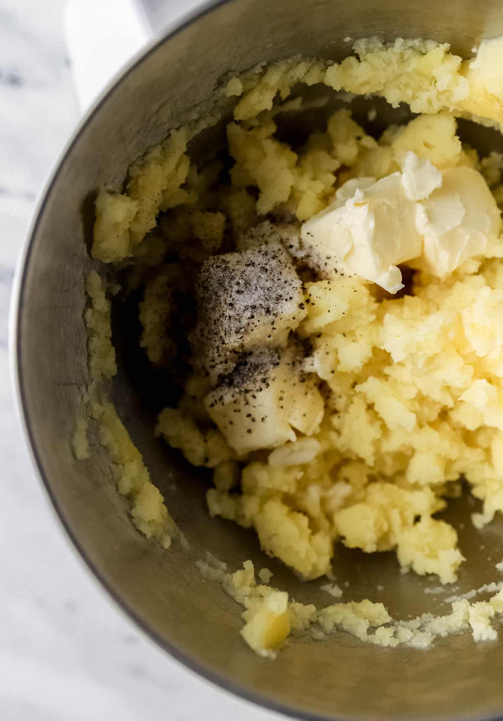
If you measured straight from the butter pat seen at <404, 223> to the softened butter chunk seen at <246, 305> with a ruler, what would you get?
Answer: My estimate is 5.5 cm.
the depth at the softened butter chunk seen at <246, 305>?
Answer: Roughly 32.2 cm.
What's the camera's distance to the butter pat seen at <404, 223>?
Answer: Roughly 32.0 cm.
For the log: distance between the point at <224, 380> and the point at <478, 8>?
Answer: Best guess: 13.4 cm.
Measure the straight-line distance from the point at <305, 104> to the point at <176, 453>.
Answer: approx 11.9 cm
